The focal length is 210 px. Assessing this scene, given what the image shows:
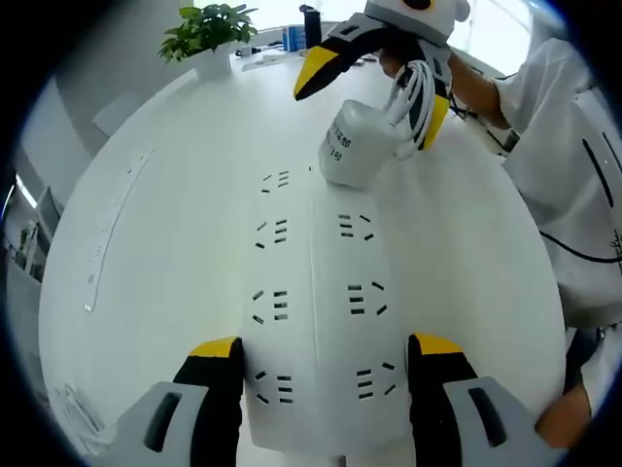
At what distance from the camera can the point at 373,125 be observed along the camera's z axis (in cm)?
9.8

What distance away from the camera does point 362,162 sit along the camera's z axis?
0.114 meters

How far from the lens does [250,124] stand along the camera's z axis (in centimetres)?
24.9

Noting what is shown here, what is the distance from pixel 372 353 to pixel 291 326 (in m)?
0.042

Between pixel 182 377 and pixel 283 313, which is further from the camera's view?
pixel 283 313

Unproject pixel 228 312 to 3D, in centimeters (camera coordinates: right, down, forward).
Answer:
(-6.5, 5.0, 13.2)

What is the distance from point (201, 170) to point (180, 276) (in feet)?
0.432

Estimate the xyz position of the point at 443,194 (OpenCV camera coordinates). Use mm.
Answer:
(125, -49, 176)

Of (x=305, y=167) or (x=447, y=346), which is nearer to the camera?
(x=447, y=346)

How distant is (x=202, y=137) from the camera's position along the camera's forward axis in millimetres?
246

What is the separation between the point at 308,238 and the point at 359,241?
1.13 inches

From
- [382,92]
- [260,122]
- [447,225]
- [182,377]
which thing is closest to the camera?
[182,377]

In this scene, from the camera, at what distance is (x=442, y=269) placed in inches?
5.52

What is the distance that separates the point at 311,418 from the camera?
7.0 cm

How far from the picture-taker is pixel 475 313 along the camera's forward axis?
0.396 feet

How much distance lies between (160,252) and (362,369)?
197 mm

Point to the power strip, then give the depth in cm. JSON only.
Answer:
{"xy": [315, 321], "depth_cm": 9.3}

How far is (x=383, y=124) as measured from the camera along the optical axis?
0.099 meters
